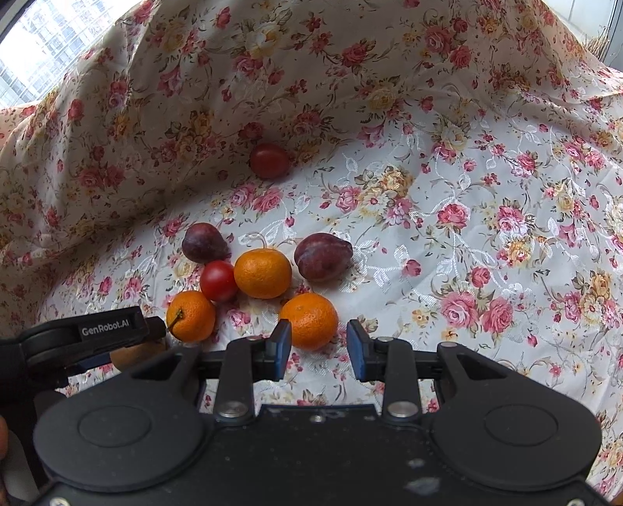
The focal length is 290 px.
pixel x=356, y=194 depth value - 9.9 inches
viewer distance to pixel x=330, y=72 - 8.6 inches
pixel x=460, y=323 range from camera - 7.6 inches
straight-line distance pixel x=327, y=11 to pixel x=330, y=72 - 2.3 inches
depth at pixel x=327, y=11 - 6.7 inches
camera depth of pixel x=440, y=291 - 8.1 inches
